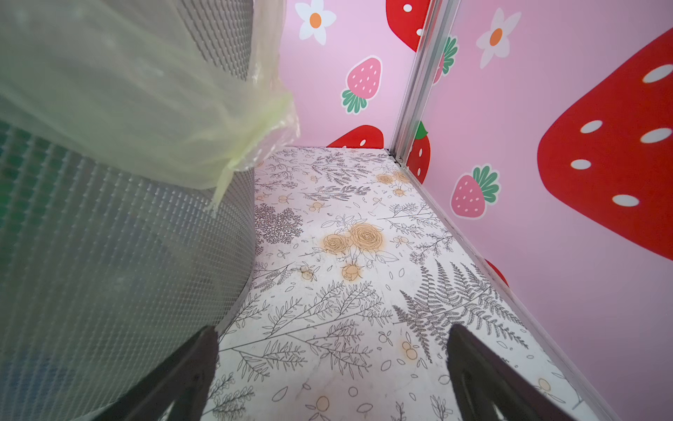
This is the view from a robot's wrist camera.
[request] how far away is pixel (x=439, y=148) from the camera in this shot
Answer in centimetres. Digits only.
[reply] 42.9
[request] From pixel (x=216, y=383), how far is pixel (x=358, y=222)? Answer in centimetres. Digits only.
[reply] 20.5
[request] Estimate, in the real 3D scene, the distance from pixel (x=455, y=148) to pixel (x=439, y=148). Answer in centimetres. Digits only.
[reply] 4.0
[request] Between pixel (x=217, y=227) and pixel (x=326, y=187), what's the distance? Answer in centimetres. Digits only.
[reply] 23.4
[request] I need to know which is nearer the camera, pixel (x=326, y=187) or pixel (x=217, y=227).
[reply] pixel (x=217, y=227)
